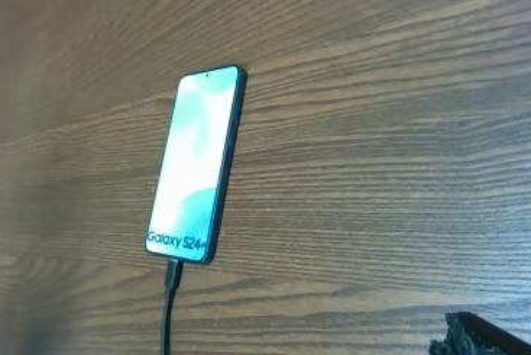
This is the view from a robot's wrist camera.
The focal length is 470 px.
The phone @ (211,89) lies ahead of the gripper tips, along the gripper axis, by 30.5 centimeters.
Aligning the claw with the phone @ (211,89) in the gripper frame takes 0.8 centimeters to the left and 3.5 centimeters down.
